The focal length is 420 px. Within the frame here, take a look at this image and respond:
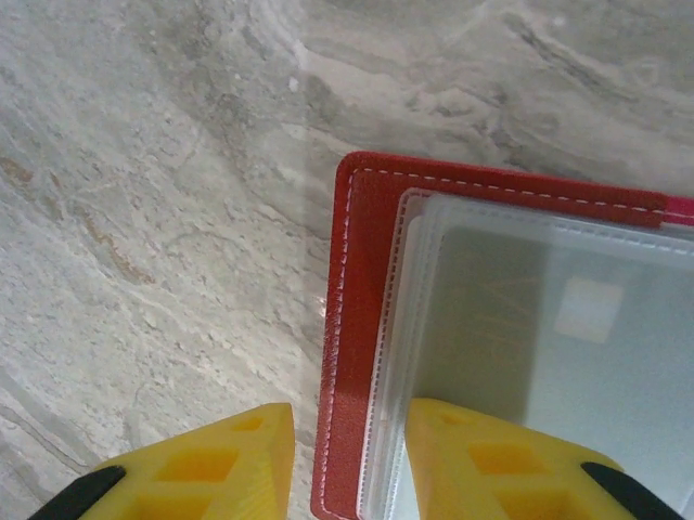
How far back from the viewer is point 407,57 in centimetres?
8.4

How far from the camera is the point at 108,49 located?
11.0 cm

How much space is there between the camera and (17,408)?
17.8 cm

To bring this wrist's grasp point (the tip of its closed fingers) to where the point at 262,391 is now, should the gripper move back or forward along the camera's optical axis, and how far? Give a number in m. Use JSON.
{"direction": "forward", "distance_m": 0.030}

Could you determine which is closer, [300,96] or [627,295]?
[627,295]

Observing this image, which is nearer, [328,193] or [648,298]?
[648,298]

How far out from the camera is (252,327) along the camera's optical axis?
0.118m

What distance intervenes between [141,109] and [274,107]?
0.041 metres

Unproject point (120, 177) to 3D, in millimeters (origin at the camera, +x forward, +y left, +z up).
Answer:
(121, 65, 24)

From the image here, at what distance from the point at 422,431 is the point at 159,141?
0.316 ft

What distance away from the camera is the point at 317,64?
0.091 meters

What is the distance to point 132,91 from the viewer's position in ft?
0.364

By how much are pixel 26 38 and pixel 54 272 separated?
0.072 metres

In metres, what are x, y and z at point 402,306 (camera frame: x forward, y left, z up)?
(0.088, -0.011, -0.009)

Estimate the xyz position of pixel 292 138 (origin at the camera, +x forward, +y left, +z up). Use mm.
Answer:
(98, 13, 28)

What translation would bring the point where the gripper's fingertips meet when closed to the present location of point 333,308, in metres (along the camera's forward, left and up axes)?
(0.004, 0.005, 0.024)

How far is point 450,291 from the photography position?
0.082 meters

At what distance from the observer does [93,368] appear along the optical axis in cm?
15.1

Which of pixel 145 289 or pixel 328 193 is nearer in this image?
pixel 328 193

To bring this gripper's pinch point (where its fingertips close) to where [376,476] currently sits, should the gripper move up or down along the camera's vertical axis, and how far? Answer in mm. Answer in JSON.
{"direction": "down", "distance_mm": 19}

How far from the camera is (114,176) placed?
122mm

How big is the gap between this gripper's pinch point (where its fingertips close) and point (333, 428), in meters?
0.018

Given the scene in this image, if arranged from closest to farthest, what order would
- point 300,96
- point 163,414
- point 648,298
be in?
point 648,298
point 300,96
point 163,414

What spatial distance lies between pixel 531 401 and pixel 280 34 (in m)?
0.094

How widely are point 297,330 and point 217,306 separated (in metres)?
0.026

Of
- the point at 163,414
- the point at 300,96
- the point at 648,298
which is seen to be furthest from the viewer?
the point at 163,414

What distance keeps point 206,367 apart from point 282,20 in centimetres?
9.8
